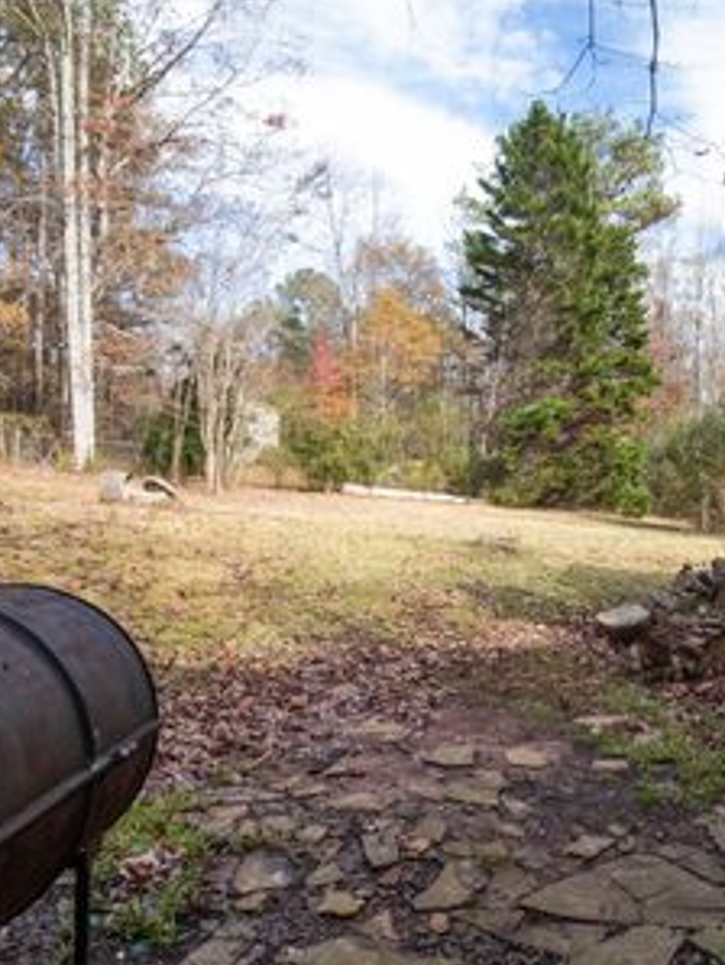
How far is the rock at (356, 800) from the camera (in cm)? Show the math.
Endpoints: (330, 802), (389, 802)
Actual size ≈ 24.9 cm
Size in the image = 389 - 330 = 59 px
Focal length ≈ 880 px
Depth = focal length × actual size / size in the image = 880 × 24.9 / 59 = 371.4 cm
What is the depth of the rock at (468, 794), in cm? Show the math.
Endpoints: (444, 788), (500, 800)
Actual size ≈ 24.9 cm
Size in the image = √((500 - 444)² + (800 - 788)²) = 57 px
Depth = focal length × actual size / size in the image = 880 × 24.9 / 57 = 384.4 cm
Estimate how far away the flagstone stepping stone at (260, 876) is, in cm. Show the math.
Endpoints: (231, 880), (296, 872)
Actual size ≈ 23.6 cm
Size in the image = √((296 - 231)² + (880 - 872)²) = 65 px
Depth = focal length × actual size / size in the image = 880 × 23.6 / 65 = 319.5 cm
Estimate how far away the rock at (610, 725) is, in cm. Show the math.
Endpoints: (577, 726), (638, 722)
Actual size ≈ 33.1 cm
Size in the image = √((638 - 577)² + (726 - 722)²) = 61 px
Depth = focal length × actual size / size in the image = 880 × 33.1 / 61 = 477.5 cm
